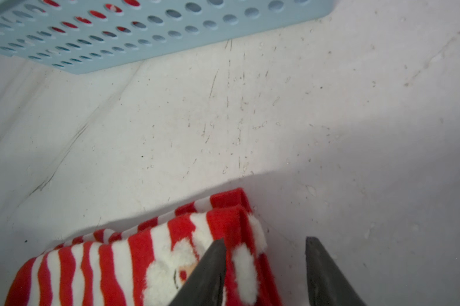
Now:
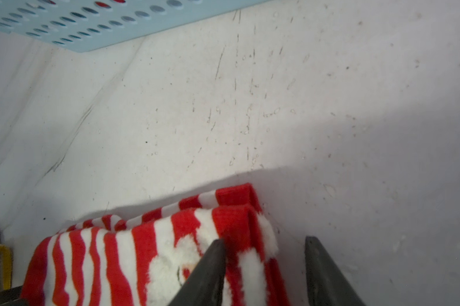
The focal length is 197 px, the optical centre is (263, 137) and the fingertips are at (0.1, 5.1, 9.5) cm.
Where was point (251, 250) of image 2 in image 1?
[242, 245]
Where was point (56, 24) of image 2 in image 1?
[61, 49]
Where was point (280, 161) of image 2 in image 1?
[268, 167]
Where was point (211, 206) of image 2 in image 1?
[205, 209]
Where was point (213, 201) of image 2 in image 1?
[207, 205]
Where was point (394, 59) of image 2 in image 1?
[356, 81]
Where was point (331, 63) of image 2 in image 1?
[308, 84]
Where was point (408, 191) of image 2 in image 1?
[373, 187]
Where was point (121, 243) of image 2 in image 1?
[117, 253]
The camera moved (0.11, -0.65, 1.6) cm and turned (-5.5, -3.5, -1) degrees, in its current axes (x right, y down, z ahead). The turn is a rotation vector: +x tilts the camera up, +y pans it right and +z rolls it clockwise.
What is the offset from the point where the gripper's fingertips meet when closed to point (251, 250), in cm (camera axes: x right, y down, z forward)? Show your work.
Same point in image 1: (242, 245)
Lens distortion: small
Corrected for the turn = (242, 245) rotated by (5.5, 3.5, 1) degrees = (253, 221)
Shift in y = 221 − 250 = -29 px
Pixels from centre = 221 − 137 = 84 px
Depth = (focal length × move down − pixels from centre × move ahead) / shift = (197 × (-0.65) − 84 × 1.6) / (-29) = (-128.05 − 134.4) / (-29) = -262.45 / (-29) = 9.0 cm
Right of the camera ≈ -0.5 cm
Down from the camera ≈ 4.9 cm
From the fingertips = (right, down, depth) − fingertips = (-0.5, 4.9, 9.0) − (0.1, 5.1, 9.5) = (-0.6, -0.2, -0.5) cm
Between the fingers? yes
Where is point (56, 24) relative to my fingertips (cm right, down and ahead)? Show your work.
Same point in image 1: (61, 49)
Lens distortion: small
Corrected for the turn = (61, 49) rotated by (5.5, 3.5, 1) degrees = (77, 28)
Shift in x = 77 − 56 = 21 px
Pixels from centre = 77 − 263 = -186 px
Depth = (focal length × move right − pixels from centre × move ahead) / shift = (197 × 0.11 − (-186) × 1.6) / 21 = (21.67 − (-297.6)) / 21 = 319.27 / 21 = 15.2 cm
Right of the camera ≈ -16.0 cm
Down from the camera ≈ -8.2 cm
From the fingertips = (right, down, depth) − fingertips = (-16.0, -8.2, 15.2) − (0.1, 5.1, 9.5) = (-16.1, -13.3, 5.7) cm
Between the fingers? no
